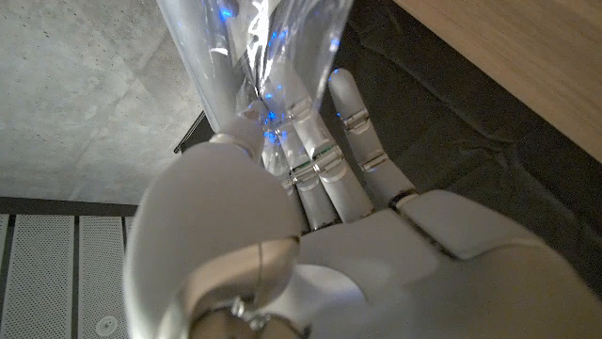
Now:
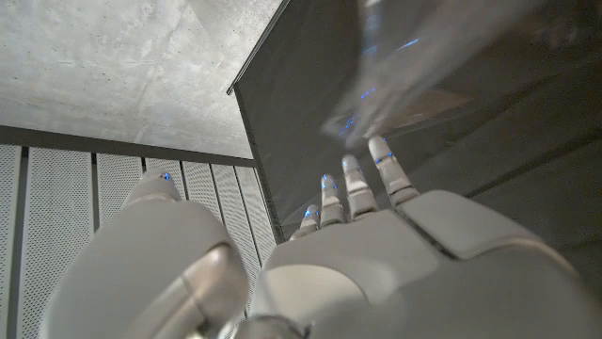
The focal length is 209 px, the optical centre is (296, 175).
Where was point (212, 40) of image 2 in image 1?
[160, 106]
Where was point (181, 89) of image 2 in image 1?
[127, 147]
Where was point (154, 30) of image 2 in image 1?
[100, 98]
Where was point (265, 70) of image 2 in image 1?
[209, 134]
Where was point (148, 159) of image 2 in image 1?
[82, 217]
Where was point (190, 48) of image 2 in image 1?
[138, 112]
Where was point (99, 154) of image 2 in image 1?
[19, 216]
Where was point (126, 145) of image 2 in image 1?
[57, 203]
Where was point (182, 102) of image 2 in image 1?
[128, 158]
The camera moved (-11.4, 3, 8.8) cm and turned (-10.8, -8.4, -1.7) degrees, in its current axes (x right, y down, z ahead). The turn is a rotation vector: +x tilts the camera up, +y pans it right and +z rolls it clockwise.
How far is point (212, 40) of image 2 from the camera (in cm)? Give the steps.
Match in image 1: (160, 106)
Lens distortion: small, but non-square pixels can throw off triangulation
Estimated depth: about 87.2 cm
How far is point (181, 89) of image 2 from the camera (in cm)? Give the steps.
Match in image 1: (127, 147)
Lens distortion: small, but non-square pixels can throw off triangulation
Estimated depth: about 101.1 cm
